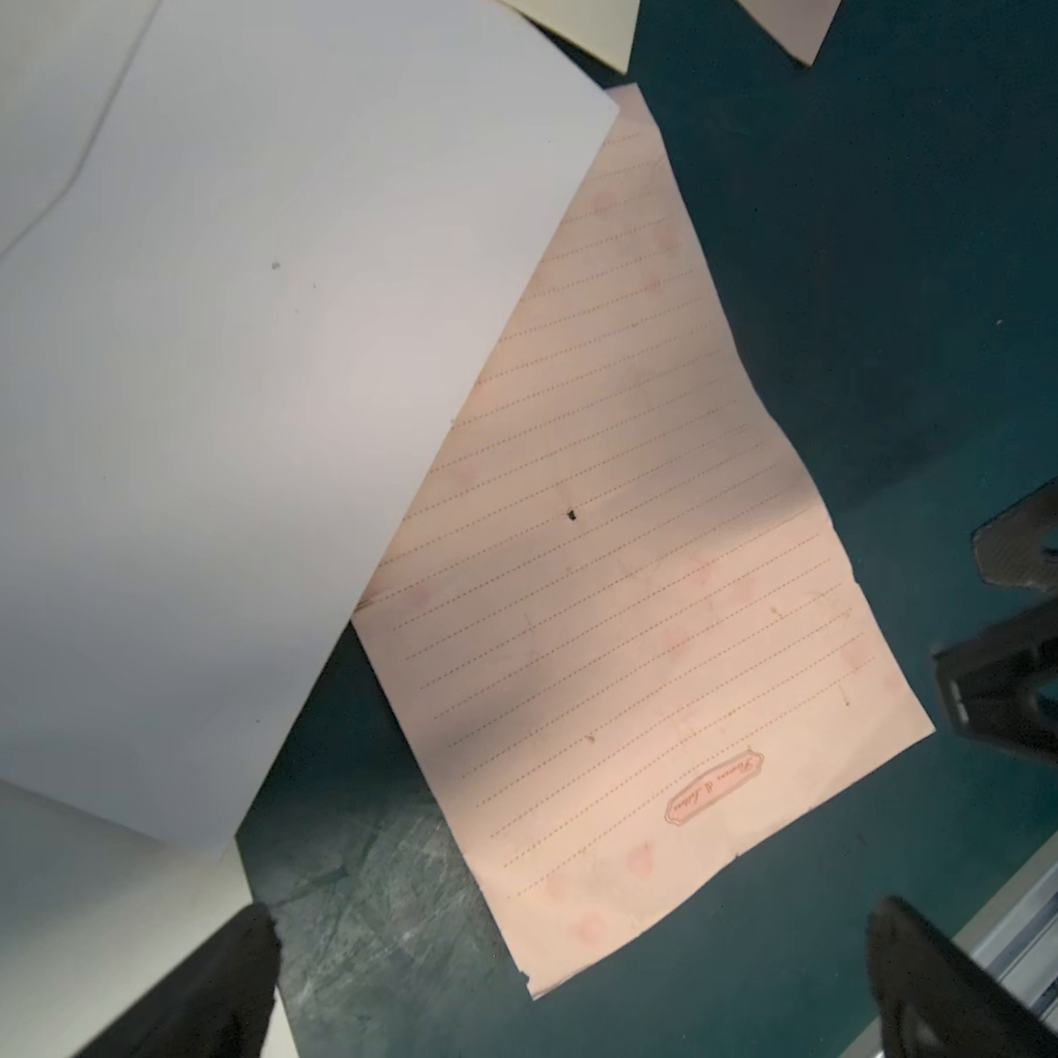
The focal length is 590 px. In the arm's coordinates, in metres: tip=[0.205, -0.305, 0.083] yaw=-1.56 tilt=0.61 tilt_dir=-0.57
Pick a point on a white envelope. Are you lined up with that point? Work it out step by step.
White envelope: at (100, 412)
Spot straight below the gripper: (479, 779)
Offset right in the image ~ -0.085 m
Offset up in the image ~ 0.086 m
Image right, in the arm's axes = (cos(yaw), sin(yaw)) = (cos(-1.56), sin(-1.56)) = (0.011, -1.000)
Image up, in the arm's axes = (-sin(yaw), cos(yaw)) = (1.000, 0.011)
Move = offset right * image right + offset up * image up = -0.085 * (0.011, -1.000) + 0.086 * (1.000, 0.011) = (0.085, 0.086) m
Target = tip + move = (0.205, -0.305) + (0.085, 0.086) = (0.290, -0.219) m
Distance to move = sqrt(0.085**2 + 0.086**2) = 0.121 m
Lined up (within 0.02 m)? 0.121 >= 0.02, so no
